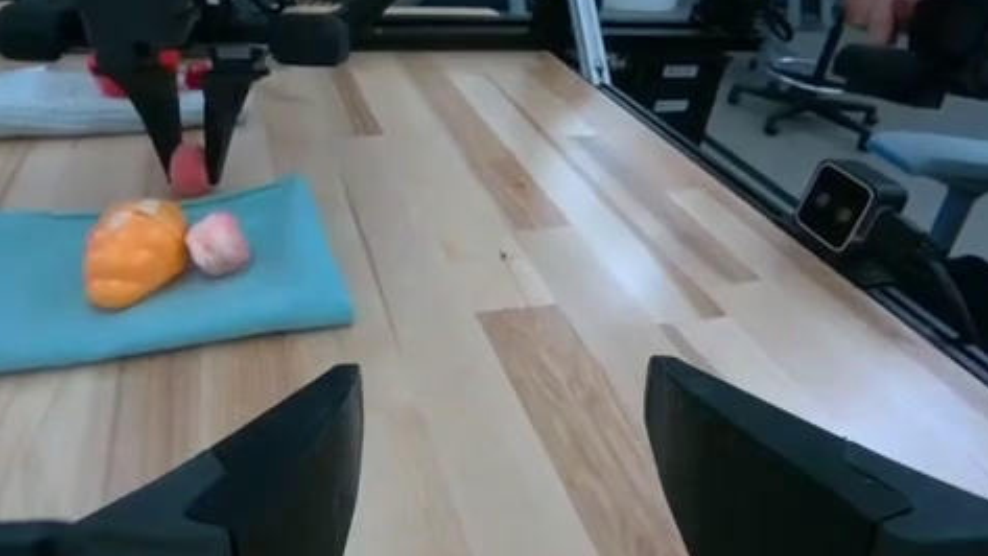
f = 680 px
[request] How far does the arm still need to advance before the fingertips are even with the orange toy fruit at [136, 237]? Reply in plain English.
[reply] About 20 cm.
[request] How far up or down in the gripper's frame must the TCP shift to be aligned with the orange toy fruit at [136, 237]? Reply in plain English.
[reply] The gripper's vertical error to the orange toy fruit at [136, 237], expressed in its own frame, is 4 cm down.
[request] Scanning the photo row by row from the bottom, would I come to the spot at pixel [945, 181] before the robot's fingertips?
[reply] No.
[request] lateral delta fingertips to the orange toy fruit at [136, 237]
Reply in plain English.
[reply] For the orange toy fruit at [136, 237]: 15 cm to the left.
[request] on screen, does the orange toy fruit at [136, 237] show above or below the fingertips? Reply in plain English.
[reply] The orange toy fruit at [136, 237] appears above the fingertips in the camera image.
